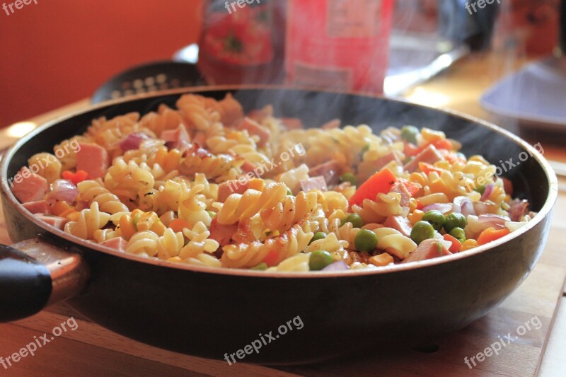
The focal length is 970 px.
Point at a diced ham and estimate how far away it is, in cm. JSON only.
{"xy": [427, 251], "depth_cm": 41.8}
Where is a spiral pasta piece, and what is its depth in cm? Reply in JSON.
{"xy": [264, 248], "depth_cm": 41.4}
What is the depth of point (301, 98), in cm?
63.7
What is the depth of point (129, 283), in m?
0.378
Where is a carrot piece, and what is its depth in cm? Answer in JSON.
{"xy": [374, 187], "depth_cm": 48.5}
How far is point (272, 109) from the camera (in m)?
0.638
